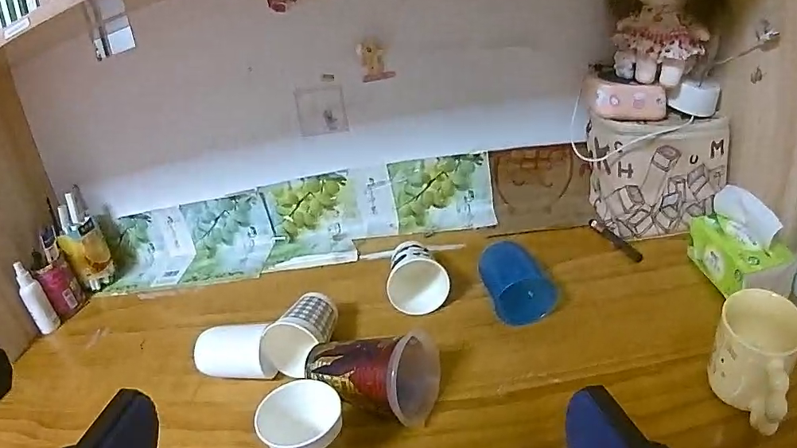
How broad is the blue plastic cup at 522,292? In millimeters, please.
63mm
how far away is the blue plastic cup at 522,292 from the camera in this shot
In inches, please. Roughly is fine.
20in
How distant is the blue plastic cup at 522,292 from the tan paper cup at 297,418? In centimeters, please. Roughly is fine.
28cm
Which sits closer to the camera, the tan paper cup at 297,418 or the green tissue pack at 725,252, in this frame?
the tan paper cup
